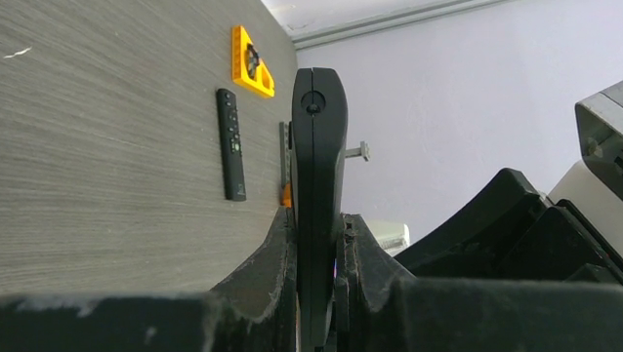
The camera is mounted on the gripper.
Let me know whether pixel (53, 50) is farther from the camera than 70 cm.
No.
Measure how far pixel (110, 1) and pixel (603, 32) are from each other.
92 cm.
Compute the norm of the vector from pixel (28, 148) to pixel (139, 96).
14 cm.
How far away from the viewer does pixel (28, 148) sit?
30 cm.
Guess how far pixel (110, 1) is from the lens.
40 cm.
Is pixel (139, 96) in front of pixel (603, 32), as seen from the camera?
Yes.
How much distance separates the camera from pixel (560, 90)?
85 cm.
What's the camera depth reading for pixel (527, 52)?
88 cm.
